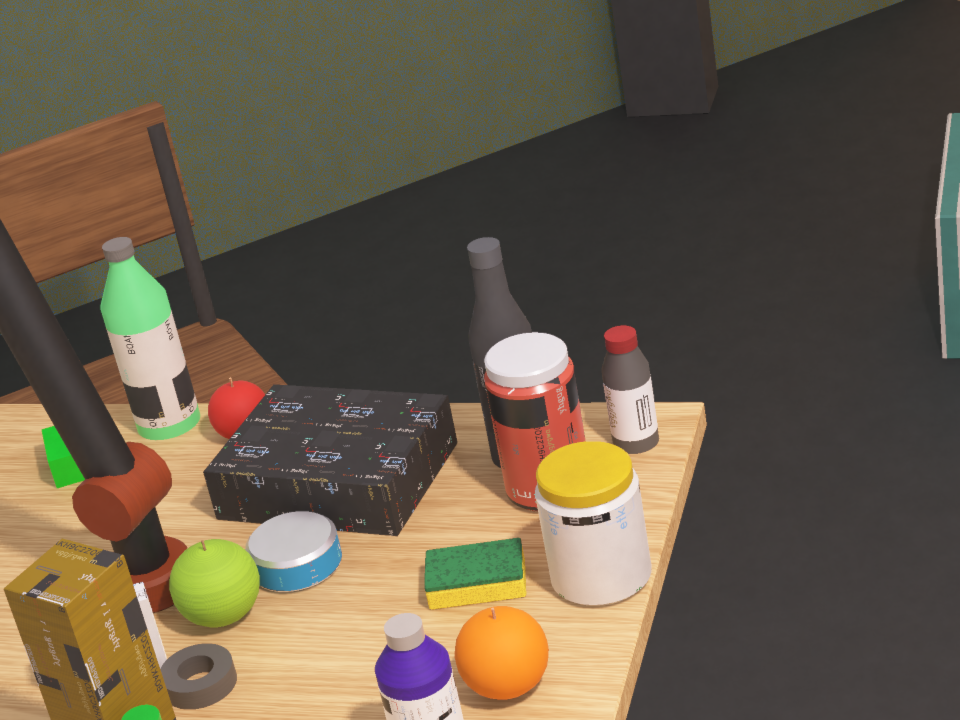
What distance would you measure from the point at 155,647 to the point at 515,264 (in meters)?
2.608

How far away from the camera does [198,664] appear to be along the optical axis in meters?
1.684

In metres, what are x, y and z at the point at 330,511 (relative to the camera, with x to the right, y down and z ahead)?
(-0.140, 0.142, 1.827)

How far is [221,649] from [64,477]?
385 millimetres

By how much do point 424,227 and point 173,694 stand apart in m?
2.863

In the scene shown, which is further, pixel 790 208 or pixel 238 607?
pixel 790 208

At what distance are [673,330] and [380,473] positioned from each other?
2.122 meters

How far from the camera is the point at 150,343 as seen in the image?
197.8 centimetres

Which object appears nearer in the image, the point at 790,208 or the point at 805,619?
the point at 805,619

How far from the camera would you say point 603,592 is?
1.662m

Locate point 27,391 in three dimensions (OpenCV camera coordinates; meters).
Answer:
(-0.726, 0.051, 3.128)

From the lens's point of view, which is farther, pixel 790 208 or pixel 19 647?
pixel 790 208

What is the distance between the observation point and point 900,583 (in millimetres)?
3080

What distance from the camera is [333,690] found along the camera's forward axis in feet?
5.375

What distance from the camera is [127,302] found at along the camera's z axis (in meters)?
1.958

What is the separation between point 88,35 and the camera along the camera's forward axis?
13.630ft

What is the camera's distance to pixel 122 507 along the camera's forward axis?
1709 mm
